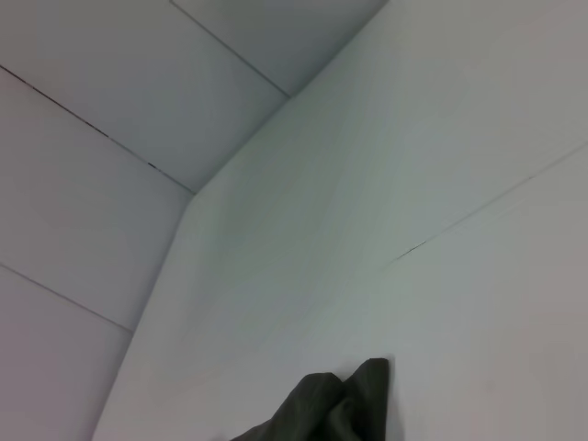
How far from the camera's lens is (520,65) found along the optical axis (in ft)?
1.588

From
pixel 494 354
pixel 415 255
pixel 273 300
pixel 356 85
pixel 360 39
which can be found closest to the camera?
pixel 494 354

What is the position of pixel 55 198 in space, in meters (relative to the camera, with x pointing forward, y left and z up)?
(1.099, 0.477, 0.047)

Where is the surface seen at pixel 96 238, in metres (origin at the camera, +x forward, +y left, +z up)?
(1.119, 0.404, -0.031)

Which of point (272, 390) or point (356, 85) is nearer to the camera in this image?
point (272, 390)

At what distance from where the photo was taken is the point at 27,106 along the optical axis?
1.137 m

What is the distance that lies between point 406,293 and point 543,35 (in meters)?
0.255

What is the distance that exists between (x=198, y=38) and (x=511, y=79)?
0.671m

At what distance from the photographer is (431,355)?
14.70 inches

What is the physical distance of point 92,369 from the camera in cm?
100.1

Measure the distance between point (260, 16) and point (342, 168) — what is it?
1.382 ft

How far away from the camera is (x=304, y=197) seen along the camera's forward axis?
0.725 metres

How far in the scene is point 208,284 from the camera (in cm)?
85.5

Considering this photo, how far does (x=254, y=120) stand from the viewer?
44.45 inches

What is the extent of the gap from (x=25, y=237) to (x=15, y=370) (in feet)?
0.802

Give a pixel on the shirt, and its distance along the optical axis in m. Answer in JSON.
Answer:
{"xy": [335, 408], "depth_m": 0.400}

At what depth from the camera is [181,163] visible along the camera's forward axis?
125.1cm

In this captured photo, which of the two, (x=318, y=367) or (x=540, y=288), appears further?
(x=318, y=367)
